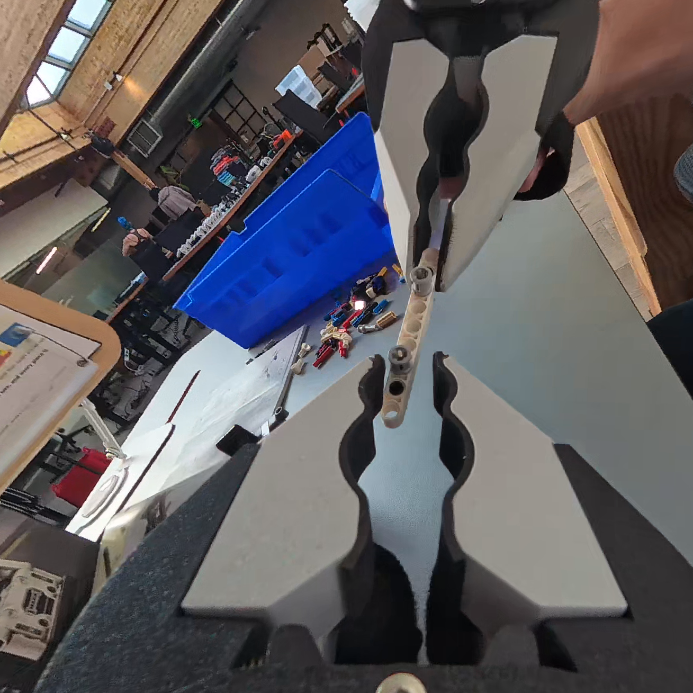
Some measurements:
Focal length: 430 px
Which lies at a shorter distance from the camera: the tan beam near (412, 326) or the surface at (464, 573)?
the surface at (464, 573)

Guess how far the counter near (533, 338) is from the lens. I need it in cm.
around 22.8 cm

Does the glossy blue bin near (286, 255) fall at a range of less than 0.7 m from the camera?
yes

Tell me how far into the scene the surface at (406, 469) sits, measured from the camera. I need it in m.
around 0.228 m

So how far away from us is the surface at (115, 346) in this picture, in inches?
around 23.9 in

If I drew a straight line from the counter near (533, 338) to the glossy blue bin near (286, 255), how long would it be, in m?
around 0.343 m

